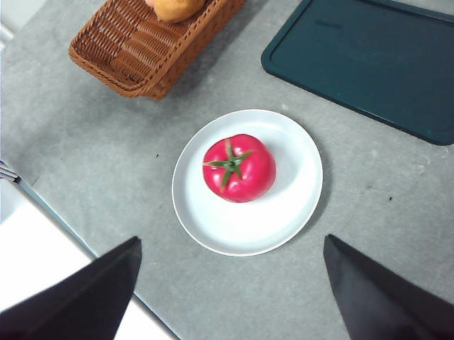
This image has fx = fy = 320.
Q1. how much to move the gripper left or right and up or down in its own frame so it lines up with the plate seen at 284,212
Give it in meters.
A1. 0.058 metres to the right, then 0.107 metres down

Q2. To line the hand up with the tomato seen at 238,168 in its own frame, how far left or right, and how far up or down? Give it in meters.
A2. 0.006 metres to the right, then 0.052 metres down

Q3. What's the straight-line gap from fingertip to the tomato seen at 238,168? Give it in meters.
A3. Approximately 0.225 metres

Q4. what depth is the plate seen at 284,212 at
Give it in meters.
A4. Approximately 0.366 metres

